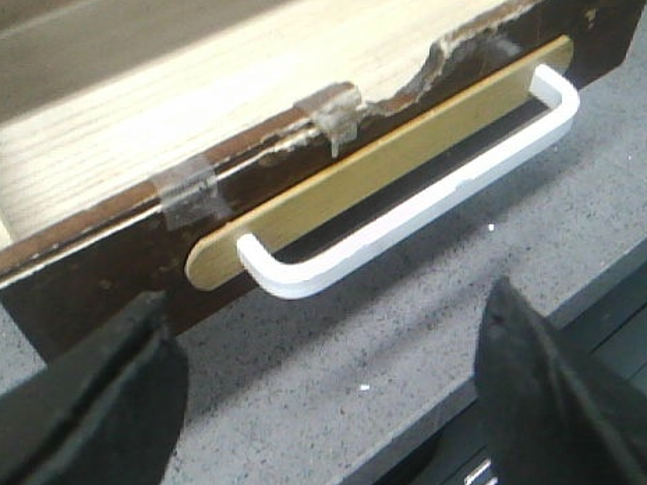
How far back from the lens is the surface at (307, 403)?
37.5 centimetres
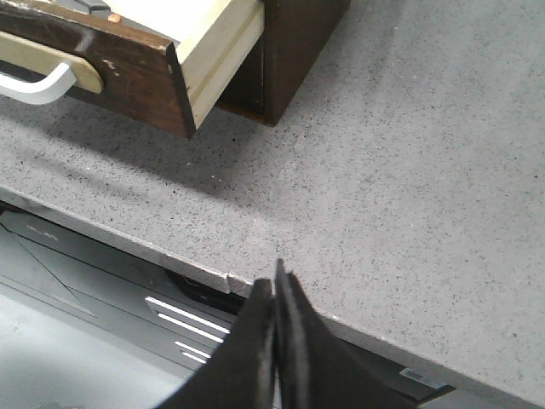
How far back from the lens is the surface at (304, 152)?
43.1 centimetres
